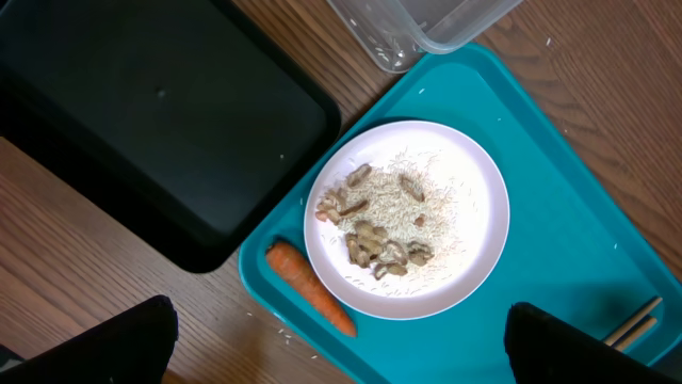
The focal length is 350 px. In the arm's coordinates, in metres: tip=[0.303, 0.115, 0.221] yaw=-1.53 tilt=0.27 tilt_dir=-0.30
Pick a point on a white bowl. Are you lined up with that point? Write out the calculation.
White bowl: at (467, 172)
Going straight down, the gripper lands at: (319, 181)
Offset right in the image ~ 0.135 m
Offset up in the image ~ 0.007 m
Image right, in the arm's axes = (cos(yaw), sin(yaw)) = (cos(-1.53), sin(-1.53)) = (0.041, -0.999)
Image up, in the arm's axes = (-sin(yaw), cos(yaw)) = (0.999, 0.041)
Move = offset right * image right + offset up * image up = 0.135 * (0.041, -0.999) + 0.007 * (0.999, 0.041) = (0.013, -0.135) m
New position = tip + move = (0.303, 0.115) + (0.013, -0.135) = (0.316, -0.020) m
Distance to move = sqrt(0.013**2 + (-0.135)**2) = 0.136 m
Lined up (within 0.02 m)? 0.136 >= 0.02, so no
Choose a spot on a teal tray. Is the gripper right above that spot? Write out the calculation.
Teal tray: at (581, 267)
Going straight down, the gripper lands at: (319, 181)
Offset right in the image ~ 0.269 m
Offset up in the image ~ -0.093 m
Image right, in the arm's axes = (cos(yaw), sin(yaw)) = (cos(-1.53), sin(-1.53)) = (0.041, -0.999)
Image up, in the arm's axes = (-sin(yaw), cos(yaw)) = (0.999, 0.041)
Move = offset right * image right + offset up * image up = 0.269 * (0.041, -0.999) + (-0.093) * (0.999, 0.041) = (-0.082, -0.273) m
New position = tip + move = (0.303, 0.115) + (-0.082, -0.273) = (0.221, -0.158) m
Distance to move = sqrt((-0.082)**2 + (-0.273)**2) = 0.285 m
Lined up (within 0.02 m)? 0.285 >= 0.02, so no
